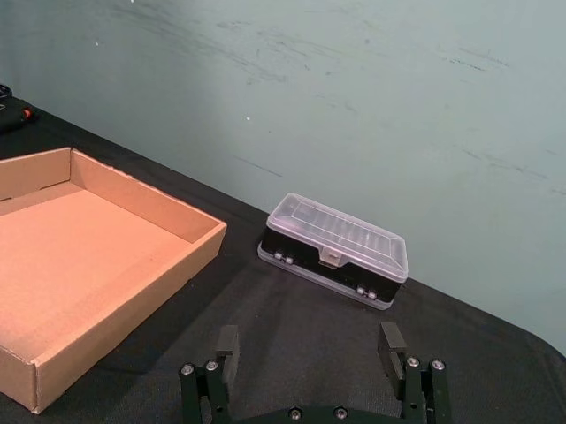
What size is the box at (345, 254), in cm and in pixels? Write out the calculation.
Real size ≈ 15.1 cm
Edge pixels: (267, 222), (406, 279)
Apparent size = sqrt((406 - 267)^2 + (279 - 222)^2) = 150 px
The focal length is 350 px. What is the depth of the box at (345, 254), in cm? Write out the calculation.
Depth = focal length * real size / apparent size = 350 * 15.1 / 150 = 35.2 cm
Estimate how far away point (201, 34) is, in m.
0.70
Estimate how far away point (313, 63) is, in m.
0.64
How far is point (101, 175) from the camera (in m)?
0.37
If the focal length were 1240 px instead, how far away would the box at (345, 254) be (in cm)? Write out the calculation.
Depth = focal length * real size / apparent size = 1240 * 15.1 / 150 = 124.8 cm
